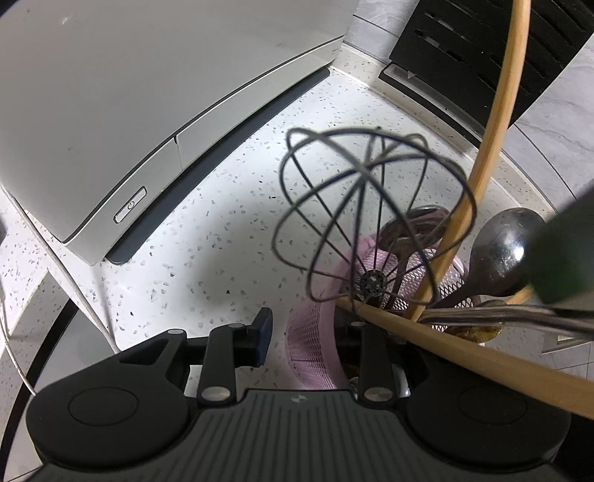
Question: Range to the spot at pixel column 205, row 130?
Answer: about 184mm

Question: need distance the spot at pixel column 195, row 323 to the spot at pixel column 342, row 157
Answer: about 202mm

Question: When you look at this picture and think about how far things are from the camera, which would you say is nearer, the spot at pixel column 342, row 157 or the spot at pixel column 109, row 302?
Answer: the spot at pixel column 109, row 302

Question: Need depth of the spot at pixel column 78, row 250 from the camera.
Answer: about 126mm

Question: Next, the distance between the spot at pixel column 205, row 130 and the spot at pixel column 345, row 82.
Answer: about 238mm

